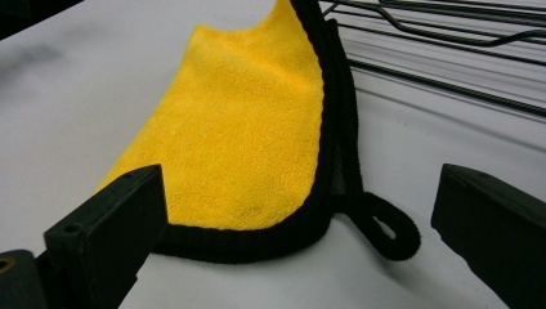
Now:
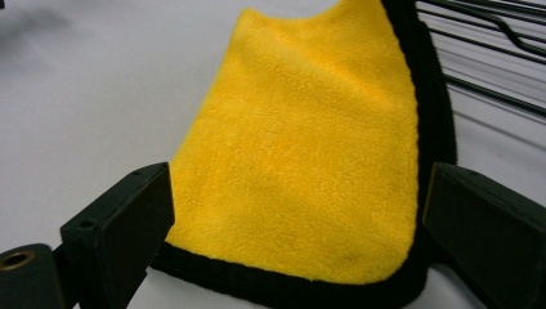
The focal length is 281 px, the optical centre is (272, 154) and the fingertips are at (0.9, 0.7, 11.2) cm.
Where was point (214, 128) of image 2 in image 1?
[163, 122]
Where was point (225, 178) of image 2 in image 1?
[167, 159]
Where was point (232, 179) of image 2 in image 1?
[172, 159]
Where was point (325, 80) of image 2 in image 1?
[256, 75]
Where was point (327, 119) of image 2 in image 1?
[257, 105]
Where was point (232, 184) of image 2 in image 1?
[171, 163]
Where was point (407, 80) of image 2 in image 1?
[317, 65]
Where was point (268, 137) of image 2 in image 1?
[206, 124]
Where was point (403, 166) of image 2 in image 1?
[310, 135]
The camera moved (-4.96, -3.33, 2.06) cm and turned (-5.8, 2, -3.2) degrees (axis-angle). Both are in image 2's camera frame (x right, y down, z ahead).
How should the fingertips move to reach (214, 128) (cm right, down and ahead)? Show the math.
In image 1: (163, 122)
Lens distortion: small
Corrected for the turn = (163, 122) rotated by (5.8, -2, 3.2) degrees = (152, 86)
Parallax in x = 152 - 214 = -62 px
Pixels from centre = 152 - 272 = -120 px
Depth = (focal length * move right - pixels from centre * move ahead) / parallax = (281 * (-4.96) - (-120) * 2.06) / (-62) = (-1393.76 - (-247.2)) / (-62) = -1146.56 / (-62) = 18.5 cm
Right of the camera = (x - centre x) * depth / focal length = (214 - 272) * 18.5 / 281 = -3.8 cm
Down from the camera = (y - centre y) * depth / focal length = (128 - 154) * 18.5 / 281 = -1.7 cm
From the fingertips = (right, down, depth) - fingertips = (-3.8, -1.7, 18.5) - (0.9, 0.7, 11.2) = (-4.7, -2.4, 7.3) cm
Between the fingers? no
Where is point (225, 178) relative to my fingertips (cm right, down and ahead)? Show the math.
In image 1: (167, 159)
Lens distortion: small
Corrected for the turn = (167, 159) rotated by (5.8, -2, 3.2) degrees = (156, 124)
Parallax in x = 156 - 225 = -69 px
Pixels from centre = 156 - 272 = -116 px
Depth = (focal length * move right - pixels from centre * move ahead) / parallax = (281 * (-4.96) - (-116) * 2.06) / (-69) = (-1393.76 - (-238.96)) / (-69) = -1154.8 / (-69) = 16.7 cm
Right of the camera = (x - centre x) * depth / focal length = (225 - 272) * 16.7 / 281 = -2.8 cm
Down from the camera = (y - centre y) * depth / focal length = (178 - 154) * 16.7 / 281 = 1.4 cm
From the fingertips = (right, down, depth) - fingertips = (-2.8, 1.4, 16.7) - (0.9, 0.7, 11.2) = (-3.7, 0.7, 5.5) cm
Between the fingers? no
